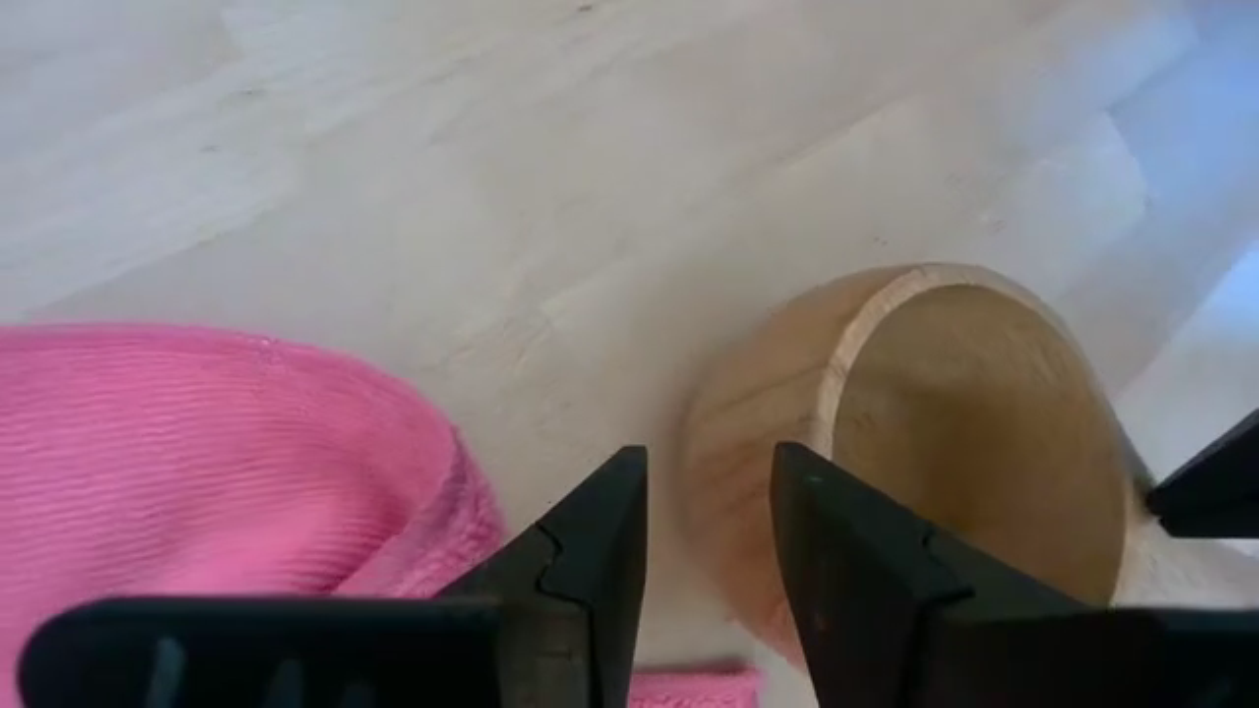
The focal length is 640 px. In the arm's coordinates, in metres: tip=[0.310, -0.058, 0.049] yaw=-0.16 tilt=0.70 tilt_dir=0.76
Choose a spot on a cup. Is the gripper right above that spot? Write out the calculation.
Cup: at (925, 433)
Going straight down, the gripper lands at: (586, 476)
Gap right in the picture ≈ 0.093 m
Gap up in the picture ≈ 0.012 m
Picture right, in the arm's axes = (cos(yaw), sin(yaw)) = (cos(-0.16), sin(-0.16)) = (0.987, -0.159)
Picture up, in the arm's axes = (-sin(yaw), cos(yaw)) = (0.159, 0.987)
Move = gap right × picture right + gap up × picture up = 0.093 × (0.987, -0.159) + 0.012 × (0.159, 0.987) = (0.094, -0.003) m
Target = tip + move = (0.310, -0.058) + (0.094, -0.003) = (0.404, -0.061) m
Length of the move = √(0.094² + (-0.003)²) = 0.094 m
Lined up (within 0.02 m)? 0.094 ≥ 0.02, so no
